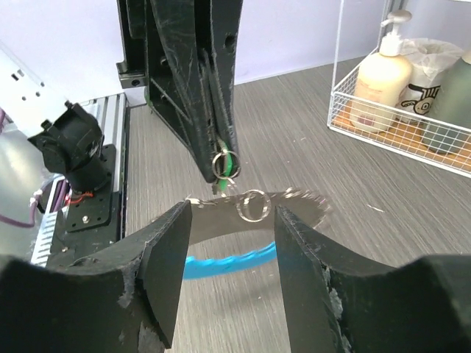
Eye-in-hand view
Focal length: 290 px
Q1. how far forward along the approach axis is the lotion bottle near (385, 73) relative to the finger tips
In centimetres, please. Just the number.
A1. 32

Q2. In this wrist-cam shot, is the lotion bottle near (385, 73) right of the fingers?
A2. yes

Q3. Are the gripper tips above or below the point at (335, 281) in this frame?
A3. above

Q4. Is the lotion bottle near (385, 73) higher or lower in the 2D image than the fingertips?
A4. higher

